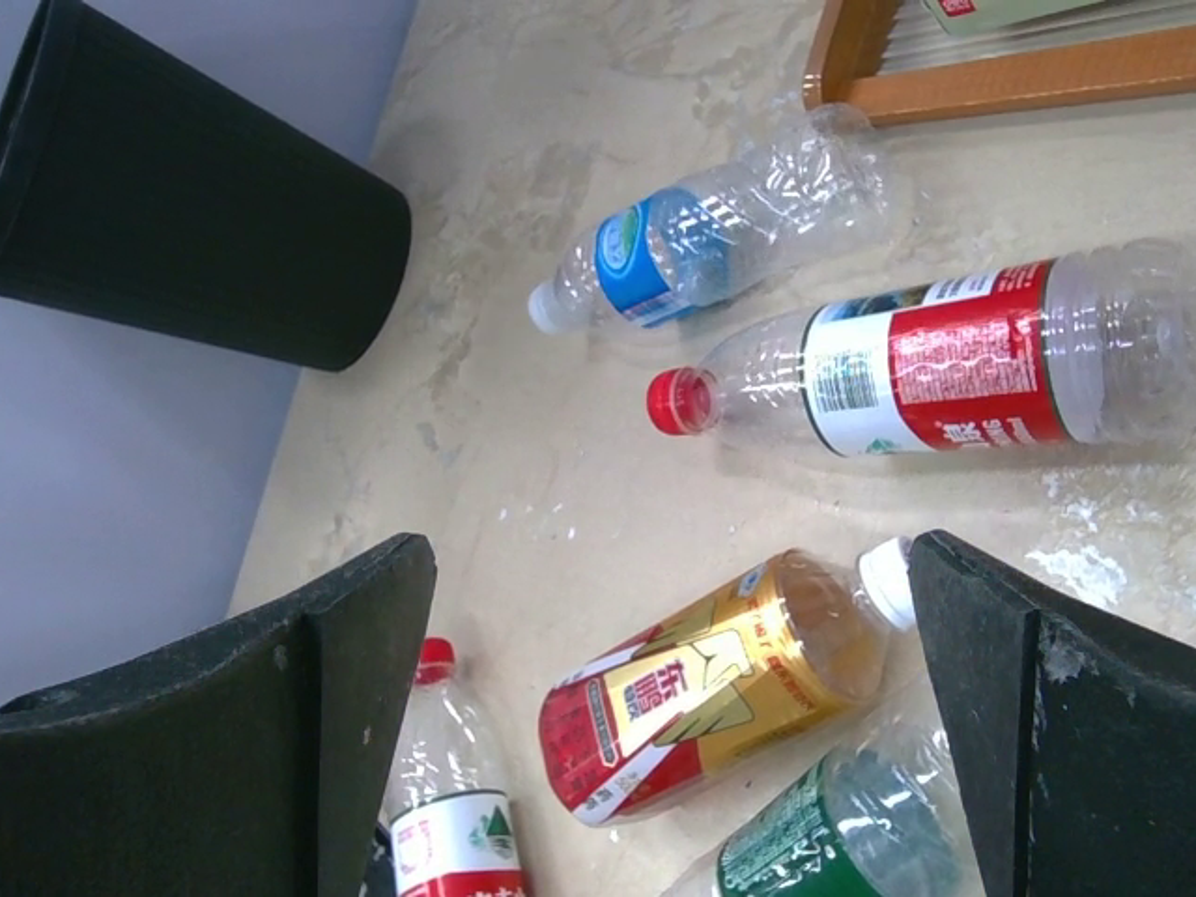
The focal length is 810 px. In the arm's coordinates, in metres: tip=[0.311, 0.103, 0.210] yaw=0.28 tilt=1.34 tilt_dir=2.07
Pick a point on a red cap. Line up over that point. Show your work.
Red cap: at (683, 387)
Where the gripper would land: (1054, 646)
Gap right in the image ≈ -0.133 m
Gap up in the image ≈ 0.128 m
Image right, in the arm's axes = (cos(yaw), sin(yaw)) = (cos(0.28), sin(0.28)) = (0.961, 0.276)
Image up, in the arm's axes = (-sin(yaw), cos(yaw)) = (-0.276, 0.961)
Move = gap right * image right + gap up * image up = -0.133 * (0.961, 0.276) + 0.128 * (-0.276, 0.961) = (-0.163, 0.086) m
Target = tip + move = (0.311, 0.103) + (-0.163, 0.086) = (0.148, 0.189) m
Length of the move = sqrt((-0.163)^2 + 0.086^2) = 0.184 m
Lined up to begin with (within 0.02 m)? 0.184 >= 0.02, so no
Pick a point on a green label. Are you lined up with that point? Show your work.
Green label: at (782, 858)
Where the gripper would land: (1054, 646)
Gap right in the image ≈ -0.077 m
Gap up in the image ≈ -0.067 m
Image right, in the arm's axes = (cos(yaw), sin(yaw)) = (cos(0.28), sin(0.28)) = (0.961, 0.276)
Image up, in the arm's axes = (-sin(yaw), cos(yaw)) = (-0.276, 0.961)
Move = gap right * image right + gap up * image up = -0.077 * (0.961, 0.276) + (-0.067) * (-0.276, 0.961) = (-0.056, -0.086) m
Target = tip + move = (0.311, 0.103) + (-0.056, -0.086) = (0.255, 0.017) m
Length of the move = sqrt((-0.056)^2 + (-0.086)^2) = 0.103 m
Lined up (within 0.02 m)? 0.103 >= 0.02, so no
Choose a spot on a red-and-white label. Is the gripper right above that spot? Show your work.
Red-and-white label: at (456, 858)
Where the gripper would land: (1054, 646)
Gap right in the image ≈ -0.284 m
Gap up in the image ≈ -0.083 m
Image right, in the arm's axes = (cos(yaw), sin(yaw)) = (cos(0.28), sin(0.28)) = (0.961, 0.276)
Image up, in the arm's axes = (-sin(yaw), cos(yaw)) = (-0.276, 0.961)
Move = gap right * image right + gap up * image up = -0.284 * (0.961, 0.276) + (-0.083) * (-0.276, 0.961) = (-0.250, -0.158) m
Target = tip + move = (0.311, 0.103) + (-0.250, -0.158) = (0.061, -0.055) m
Length of the move = sqrt((-0.250)^2 + (-0.158)^2) = 0.296 m
Lined up (within 0.02 m)? 0.296 >= 0.02, so no
